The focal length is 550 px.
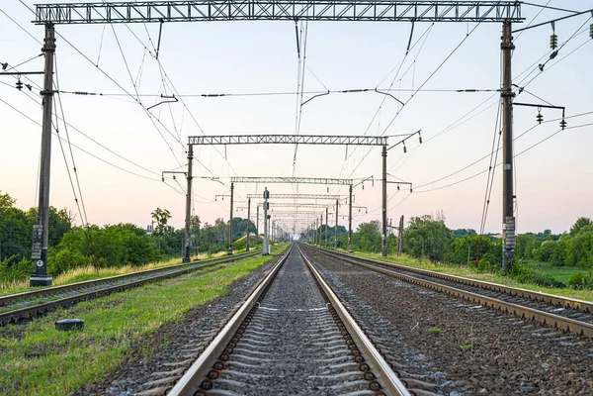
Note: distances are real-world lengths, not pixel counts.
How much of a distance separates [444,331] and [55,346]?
640 centimetres

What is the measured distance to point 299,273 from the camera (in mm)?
28438

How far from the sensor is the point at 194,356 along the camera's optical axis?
699cm

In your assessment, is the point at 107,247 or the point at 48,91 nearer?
the point at 48,91

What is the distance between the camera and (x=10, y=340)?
8.99 metres

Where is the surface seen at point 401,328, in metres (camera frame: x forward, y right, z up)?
(10.21, 1.95, -2.40)

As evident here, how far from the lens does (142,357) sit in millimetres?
7309

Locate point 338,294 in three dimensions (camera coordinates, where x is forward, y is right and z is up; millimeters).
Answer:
(16578, 1261, -2894)

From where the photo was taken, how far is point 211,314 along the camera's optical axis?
39.8 feet

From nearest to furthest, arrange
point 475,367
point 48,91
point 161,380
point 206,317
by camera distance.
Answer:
point 161,380 → point 475,367 → point 206,317 → point 48,91

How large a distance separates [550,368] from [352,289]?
1208cm

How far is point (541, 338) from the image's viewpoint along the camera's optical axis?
9.01 meters

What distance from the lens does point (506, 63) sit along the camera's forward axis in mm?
23391

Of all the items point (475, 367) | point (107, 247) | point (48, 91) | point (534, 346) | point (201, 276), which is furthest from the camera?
point (107, 247)

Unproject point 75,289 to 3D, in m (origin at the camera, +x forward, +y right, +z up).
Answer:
(18.28, -7.32, -3.03)

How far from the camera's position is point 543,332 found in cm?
948

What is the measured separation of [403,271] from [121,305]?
18230mm

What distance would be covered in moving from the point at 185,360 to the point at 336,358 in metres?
1.93

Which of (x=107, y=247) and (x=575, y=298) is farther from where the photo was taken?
(x=107, y=247)

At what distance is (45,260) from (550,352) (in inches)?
669

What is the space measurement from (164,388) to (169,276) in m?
21.5

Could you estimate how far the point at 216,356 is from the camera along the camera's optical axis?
6.98 m
